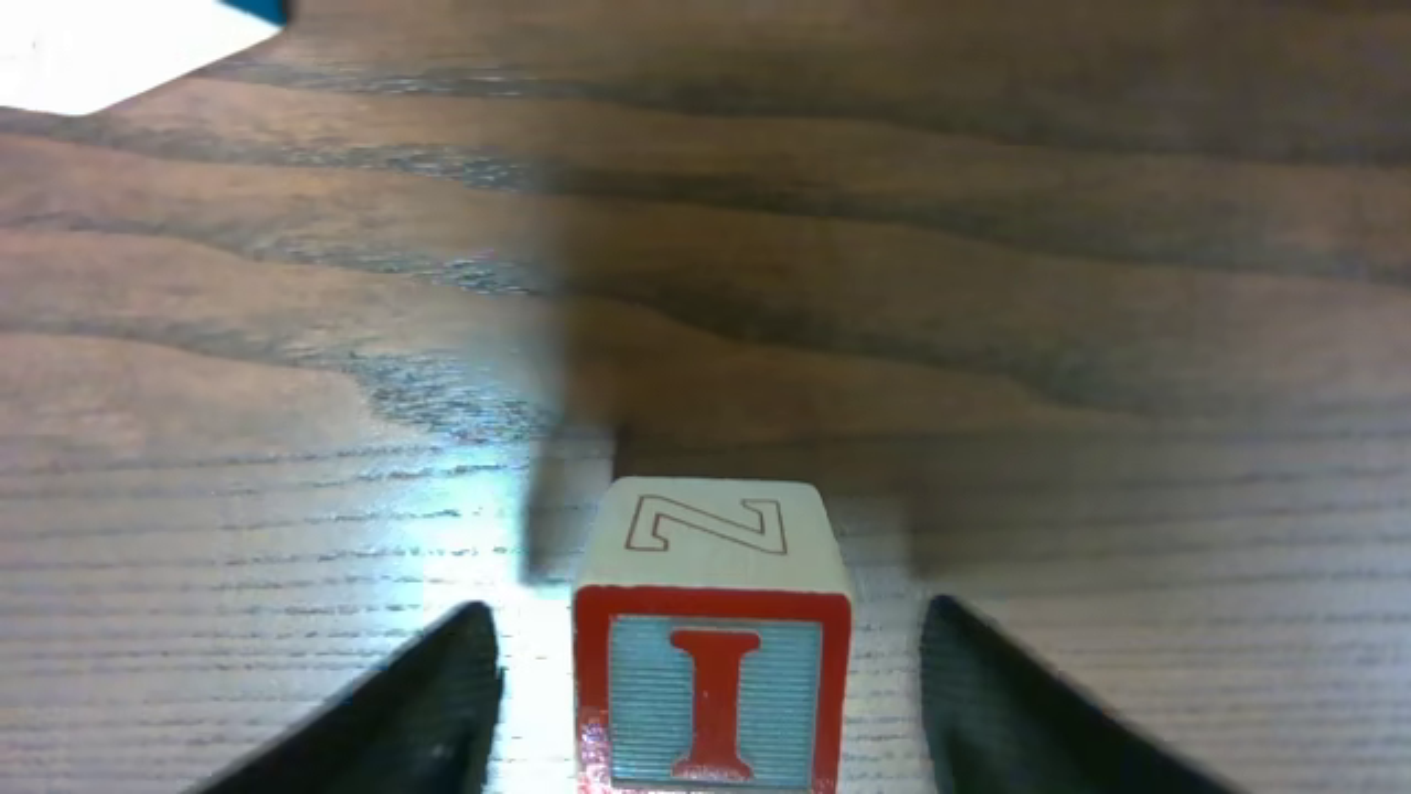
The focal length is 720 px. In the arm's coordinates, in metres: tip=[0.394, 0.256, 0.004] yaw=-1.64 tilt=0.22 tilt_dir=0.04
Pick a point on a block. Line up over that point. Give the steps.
Block: pixel (713, 594)
Spot straight below the gripper: (696, 656)
Offset right in the picture ≈ 0.002 m
Offset up in the picture ≈ 0.018 m
Picture right, in the arm's axes = (cos(yaw), sin(yaw)) = (cos(-1.64), sin(-1.64)) = (-0.069, -0.998)
Picture up, in the arm's axes = (-sin(yaw), cos(yaw)) = (0.998, -0.069)
Move = offset right * picture right + offset up * picture up = 0.002 * (-0.069, -0.998) + 0.018 * (0.998, -0.069) = (0.018, -0.003) m
Goal = tip + move = (0.394, 0.256) + (0.018, -0.003) = (0.412, 0.253) m
Distance to move = sqrt(0.018^2 + (-0.003)^2) = 0.018 m
Lined up to begin with (within 0.02 m)? 0.018 < 0.02, so yes
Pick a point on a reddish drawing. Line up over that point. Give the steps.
Reddish drawing: pixel (658, 508)
Spot straight below the gripper: (696, 656)
Offset right in the picture ≈ -0.005 m
Offset up in the picture ≈ 0.021 m
Picture right, in the arm's axes = (cos(yaw), sin(yaw)) = (cos(-1.64), sin(-1.64)) = (-0.069, -0.998)
Picture up, in the arm's axes = (-sin(yaw), cos(yaw)) = (0.998, -0.069)
Move = offset right * picture right + offset up * picture up = -0.005 * (-0.069, -0.998) + 0.021 * (0.998, -0.069) = (0.021, 0.004) m
Goal = tip + move = (0.394, 0.256) + (0.021, 0.004) = (0.415, 0.260) m
Distance to move = sqrt(0.021^2 + 0.004^2) = 0.021 m
Lined up to begin with (within 0.02 m)? 0.021 >= 0.02, so no
